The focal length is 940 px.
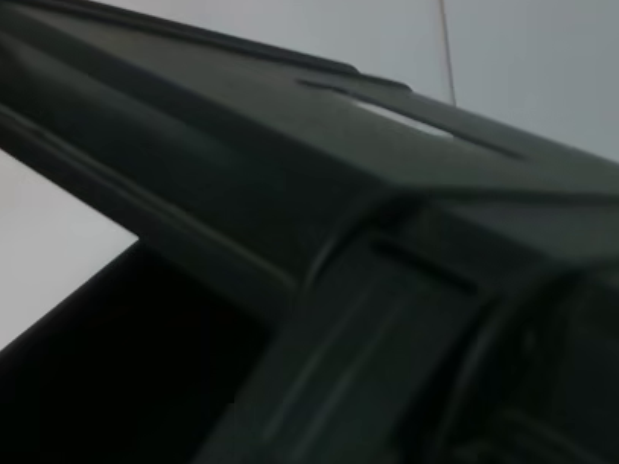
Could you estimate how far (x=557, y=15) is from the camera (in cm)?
47.3

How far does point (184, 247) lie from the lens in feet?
0.535

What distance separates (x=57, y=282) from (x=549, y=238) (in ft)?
1.464

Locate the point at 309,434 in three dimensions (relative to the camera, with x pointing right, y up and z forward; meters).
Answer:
(0.000, -0.026, 0.121)

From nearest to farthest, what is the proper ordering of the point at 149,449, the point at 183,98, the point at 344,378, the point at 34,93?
the point at 344,378 → the point at 183,98 → the point at 34,93 → the point at 149,449

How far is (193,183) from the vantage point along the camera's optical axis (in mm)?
169

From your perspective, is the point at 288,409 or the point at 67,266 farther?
the point at 67,266

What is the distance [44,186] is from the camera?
617 mm

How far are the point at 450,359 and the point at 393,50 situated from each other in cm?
46.0

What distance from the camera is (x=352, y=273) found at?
0.429 feet

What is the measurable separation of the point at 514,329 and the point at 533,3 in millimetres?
383

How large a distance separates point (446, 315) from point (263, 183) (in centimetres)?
4.9

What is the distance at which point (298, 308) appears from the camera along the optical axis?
13.1 centimetres

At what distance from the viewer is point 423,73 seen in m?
0.556

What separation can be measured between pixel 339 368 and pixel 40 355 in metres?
0.291

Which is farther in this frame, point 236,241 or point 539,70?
point 539,70

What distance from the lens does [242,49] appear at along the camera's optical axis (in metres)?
0.304

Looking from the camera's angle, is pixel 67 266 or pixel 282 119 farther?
pixel 67 266

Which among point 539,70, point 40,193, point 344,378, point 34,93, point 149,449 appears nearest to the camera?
point 344,378

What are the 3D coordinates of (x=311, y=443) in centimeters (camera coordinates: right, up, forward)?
(0.0, -2.7, 12.0)

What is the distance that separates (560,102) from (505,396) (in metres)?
0.399

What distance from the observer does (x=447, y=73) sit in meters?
0.544

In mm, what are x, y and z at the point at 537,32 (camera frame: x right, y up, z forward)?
(114, 100, 488)
